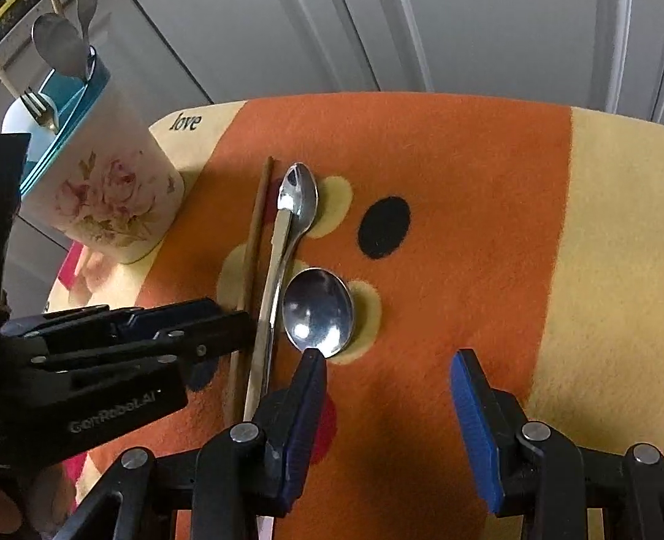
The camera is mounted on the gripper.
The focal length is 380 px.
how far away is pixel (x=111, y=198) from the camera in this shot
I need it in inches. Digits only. 8.7
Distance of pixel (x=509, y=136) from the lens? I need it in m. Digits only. 0.189
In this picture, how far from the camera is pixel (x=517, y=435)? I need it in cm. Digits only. 7.3
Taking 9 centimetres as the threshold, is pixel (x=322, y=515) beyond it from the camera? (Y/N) Y
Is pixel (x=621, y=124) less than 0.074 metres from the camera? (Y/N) N
